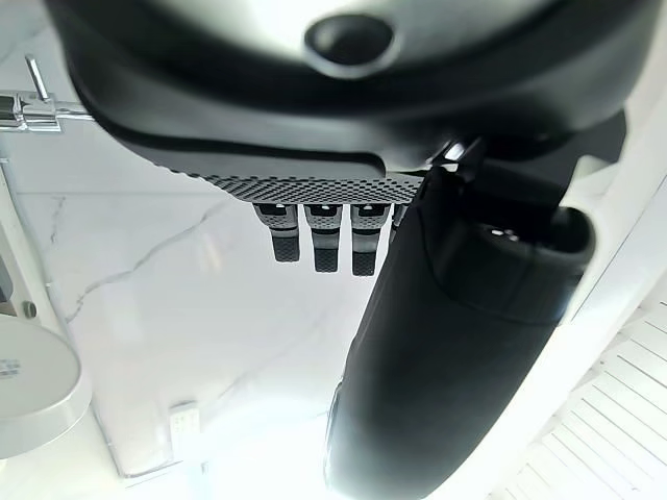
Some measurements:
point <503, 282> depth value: 0.05 meters
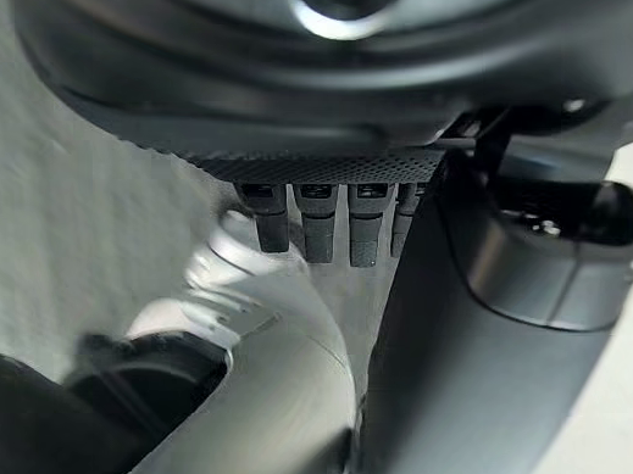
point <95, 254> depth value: 0.60 meters
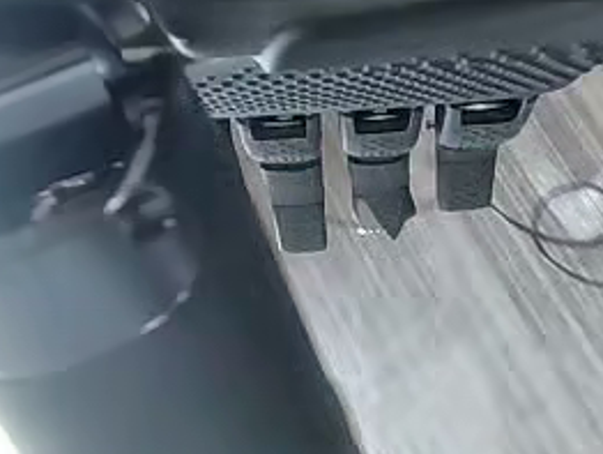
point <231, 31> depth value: 0.06 meters
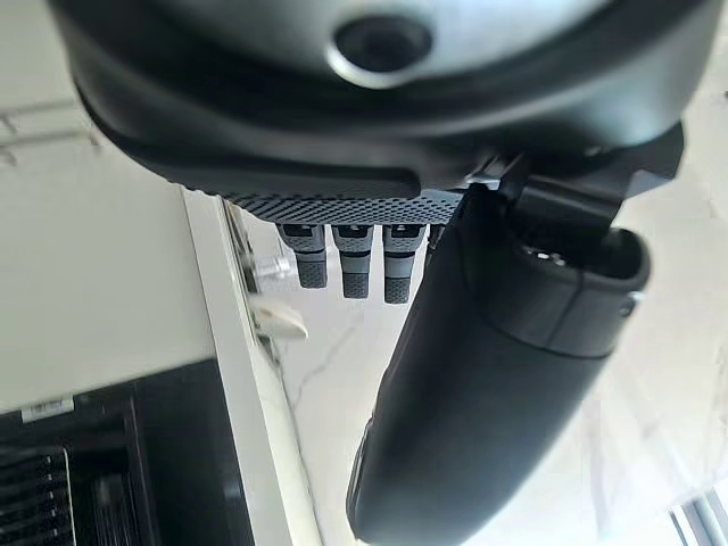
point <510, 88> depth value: 0.04 meters
